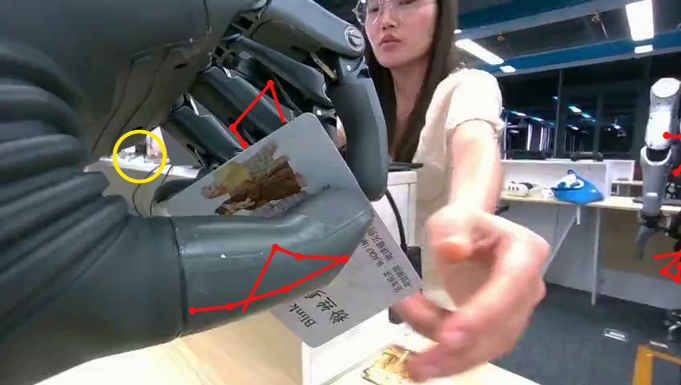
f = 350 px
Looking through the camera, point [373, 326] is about 0.50 m away.
